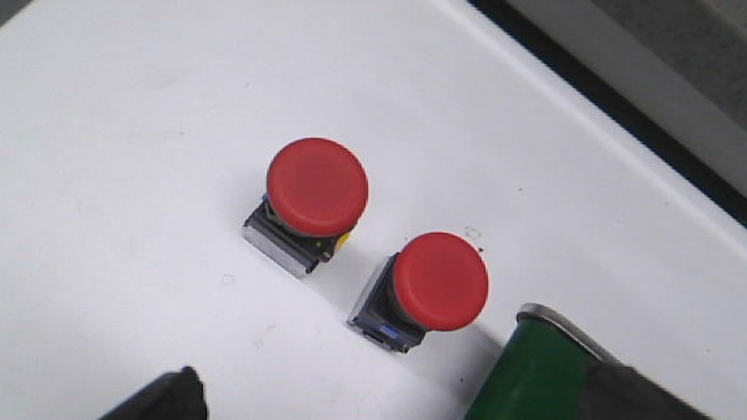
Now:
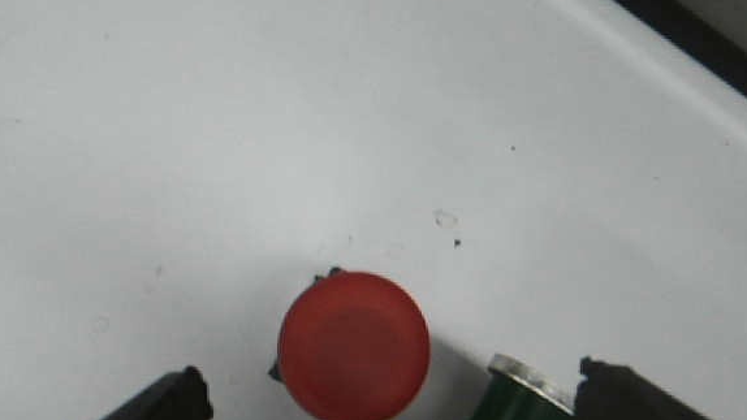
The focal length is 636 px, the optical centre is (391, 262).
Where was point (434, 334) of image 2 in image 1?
hidden
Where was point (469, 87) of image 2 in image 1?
[491, 144]
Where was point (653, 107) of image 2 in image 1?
[617, 172]
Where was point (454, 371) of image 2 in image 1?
[476, 341]
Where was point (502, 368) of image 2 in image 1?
[530, 310]
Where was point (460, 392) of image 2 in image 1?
[479, 357]
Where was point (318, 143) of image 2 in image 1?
[387, 170]
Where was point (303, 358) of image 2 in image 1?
[411, 280]
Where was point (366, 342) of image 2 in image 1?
[449, 275]
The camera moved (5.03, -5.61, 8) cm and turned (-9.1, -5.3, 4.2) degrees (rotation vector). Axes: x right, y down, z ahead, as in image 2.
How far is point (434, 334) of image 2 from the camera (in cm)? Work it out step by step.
Same point in image 1: hidden, so can't triangulate
Estimated depth ≈ 24.0 cm
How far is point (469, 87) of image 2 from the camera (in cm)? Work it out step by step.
Same point in image 1: (491, 144)
Lens distortion: small
With the camera's turn undone = (491, 144) rotated by (9.1, 5.3, -4.2) degrees = (545, 22)
Disparity in x = 545 − 469 = 76 px
Pixels from centre = 545 − 391 = 154 px
Depth = (focal length × move right − pixels from centre × move ahead) / disparity = (636 × 5.03 − 154 × 8) / 76 = (3199.08 − 1232) / 76 = 1967.08 / 76 = 25.9 cm
